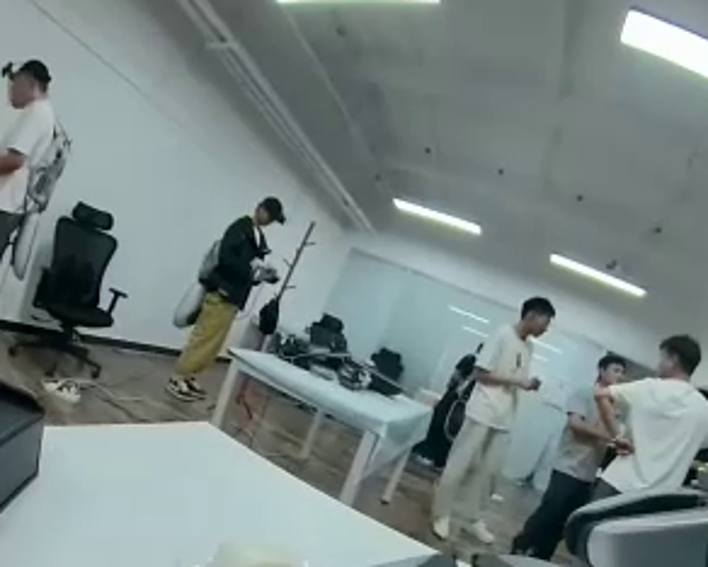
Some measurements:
Going by depth from the camera, is the surface at column 682, row 279 the nearer one relative to the surface at column 328, row 444? Answer: no
Estimate the camera's range to the surface at column 503, row 52. Tell me briefly. Answer: Roughly 2.92 metres.
State how much farther from the camera the surface at column 297, row 296 is than the surface at column 267, row 374. Tell me briefly. Answer: Roughly 3.94 metres farther from the camera.
Work out how far the surface at column 267, row 374 is from the surface at column 328, row 444. Tell me briefly. Answer: Just about 1.87 metres.
What distance separates the surface at column 587, row 146 from the camera? Tell me briefly. Answer: 3.24 metres.
Guess how far the surface at column 241, row 233 is from the lens. Tell me briefly. Answer: Close to 3.03 metres.
Distance from the surface at column 297, row 296 to the surface at column 587, row 146? Tell me briefly. Answer: Estimated: 4.14 metres.
